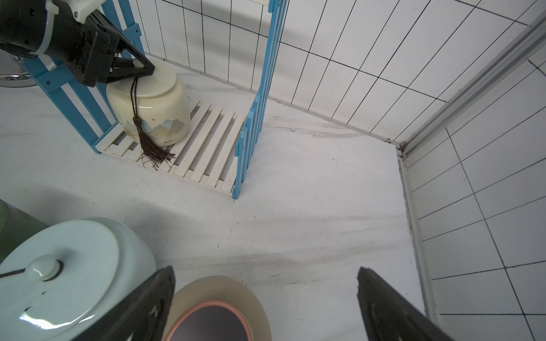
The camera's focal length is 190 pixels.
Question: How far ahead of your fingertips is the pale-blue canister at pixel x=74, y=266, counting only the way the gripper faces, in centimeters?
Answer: 5.9 centimeters

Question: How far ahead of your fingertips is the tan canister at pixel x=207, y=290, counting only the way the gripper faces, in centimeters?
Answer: 5.5 centimeters

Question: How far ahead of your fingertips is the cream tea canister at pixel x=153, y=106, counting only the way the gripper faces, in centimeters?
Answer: 25.1 centimeters

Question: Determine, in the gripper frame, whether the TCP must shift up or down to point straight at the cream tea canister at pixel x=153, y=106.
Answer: up

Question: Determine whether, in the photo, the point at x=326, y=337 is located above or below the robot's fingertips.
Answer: below

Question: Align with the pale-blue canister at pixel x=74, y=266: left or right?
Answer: left

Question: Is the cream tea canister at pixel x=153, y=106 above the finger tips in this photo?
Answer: yes

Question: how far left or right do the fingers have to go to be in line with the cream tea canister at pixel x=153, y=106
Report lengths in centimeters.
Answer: 18.1 centimeters left

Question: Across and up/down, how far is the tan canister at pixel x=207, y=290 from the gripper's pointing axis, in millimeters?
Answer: 59 millimeters left and 93 millimeters down

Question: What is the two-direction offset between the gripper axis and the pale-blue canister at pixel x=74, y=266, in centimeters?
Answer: 18.1 centimeters left and 6.6 centimeters down

